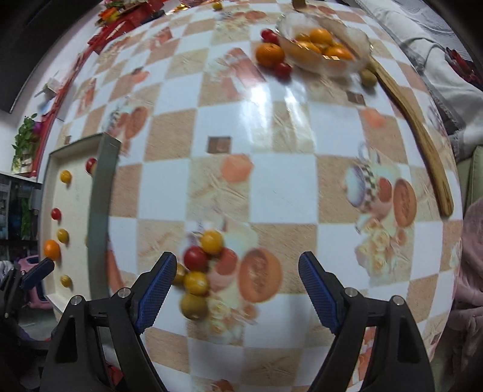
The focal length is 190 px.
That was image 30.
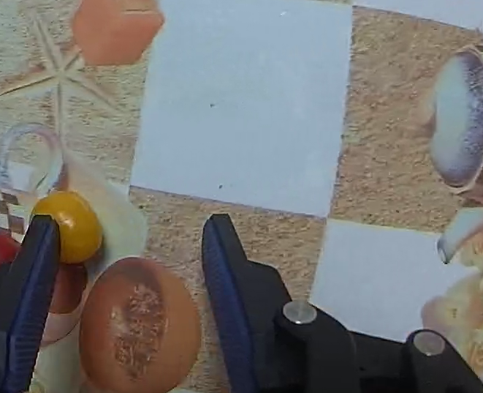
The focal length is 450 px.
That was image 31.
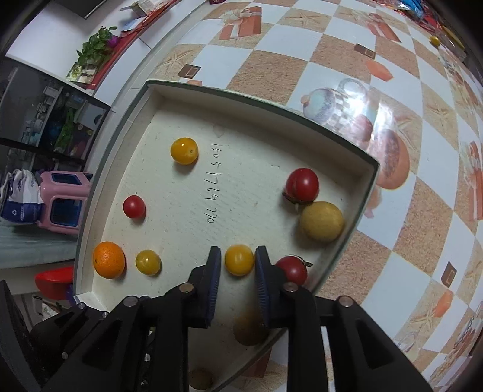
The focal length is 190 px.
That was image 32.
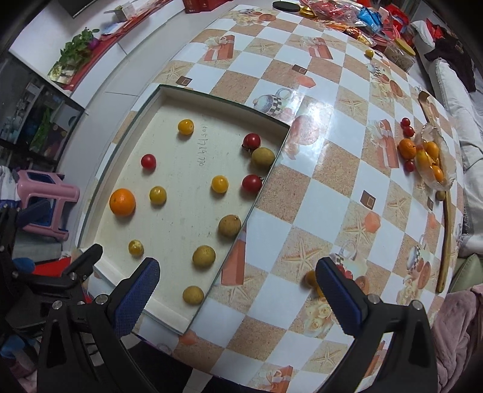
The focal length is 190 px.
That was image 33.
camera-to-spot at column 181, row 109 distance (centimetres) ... 25.0
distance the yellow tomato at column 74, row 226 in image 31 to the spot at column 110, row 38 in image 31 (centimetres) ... 6.1
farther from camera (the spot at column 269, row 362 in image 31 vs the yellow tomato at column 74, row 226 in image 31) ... yellow tomato at column 74, row 226 in image 31
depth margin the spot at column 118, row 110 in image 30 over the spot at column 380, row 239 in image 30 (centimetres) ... 8.1
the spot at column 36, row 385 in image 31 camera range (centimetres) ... 14.7
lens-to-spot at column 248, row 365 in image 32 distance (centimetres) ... 9.4
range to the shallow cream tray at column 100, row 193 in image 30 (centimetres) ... 18.2
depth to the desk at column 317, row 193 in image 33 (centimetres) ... 22.5
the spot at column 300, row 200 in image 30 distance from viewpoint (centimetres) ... 16.2
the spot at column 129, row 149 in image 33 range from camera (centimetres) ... 24.1
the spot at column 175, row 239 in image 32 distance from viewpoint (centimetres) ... 14.8
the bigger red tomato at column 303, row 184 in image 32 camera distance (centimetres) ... 10.5
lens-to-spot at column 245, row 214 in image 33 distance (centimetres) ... 22.7
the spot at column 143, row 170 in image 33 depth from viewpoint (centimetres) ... 24.3
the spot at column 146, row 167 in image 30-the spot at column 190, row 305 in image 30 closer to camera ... spot at column 190, row 305 in image 30
